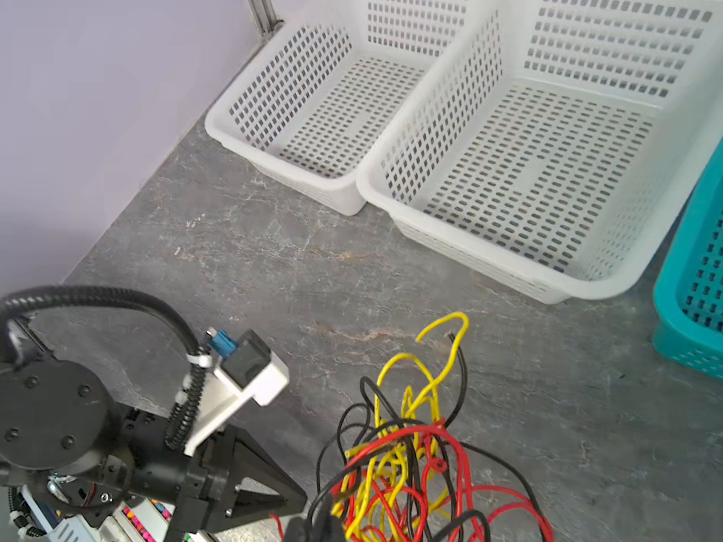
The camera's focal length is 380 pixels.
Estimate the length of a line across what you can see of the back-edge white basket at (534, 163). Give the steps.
Physical size ≈ 27.5 cm
Opposite edges: (453, 42), (698, 177)
Size in the image = √((698 - 453)² + (177 - 42)²) = 280 px
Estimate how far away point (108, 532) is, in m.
0.448
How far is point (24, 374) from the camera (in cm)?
21.8
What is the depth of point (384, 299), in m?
0.465
